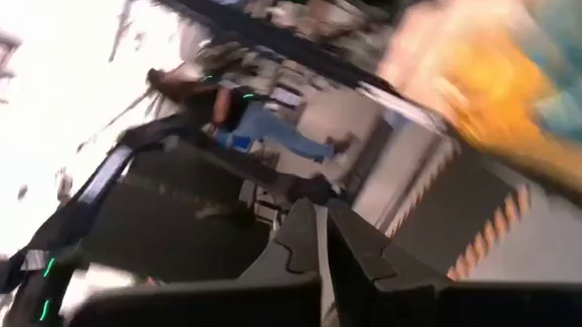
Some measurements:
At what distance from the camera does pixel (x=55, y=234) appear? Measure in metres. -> 0.54 m
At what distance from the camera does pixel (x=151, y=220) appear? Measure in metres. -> 2.56 m
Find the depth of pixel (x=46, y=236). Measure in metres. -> 0.54 m
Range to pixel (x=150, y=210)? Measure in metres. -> 2.62 m
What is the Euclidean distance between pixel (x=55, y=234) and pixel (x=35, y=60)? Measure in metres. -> 2.95 m
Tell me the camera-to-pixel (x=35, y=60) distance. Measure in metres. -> 2.72 m
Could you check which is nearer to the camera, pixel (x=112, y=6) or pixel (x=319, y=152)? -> pixel (x=319, y=152)
